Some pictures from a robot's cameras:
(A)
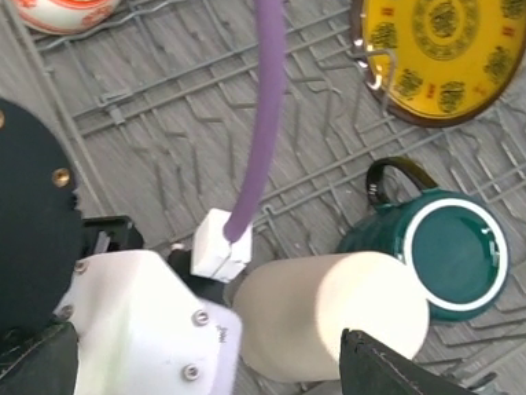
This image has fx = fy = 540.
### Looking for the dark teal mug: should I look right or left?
right

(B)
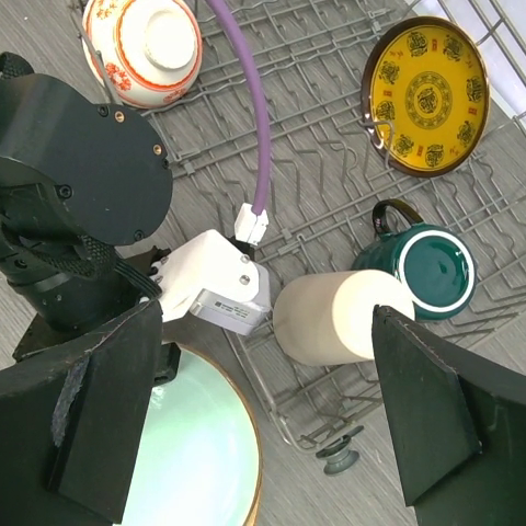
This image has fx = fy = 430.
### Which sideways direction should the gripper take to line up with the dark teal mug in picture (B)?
right

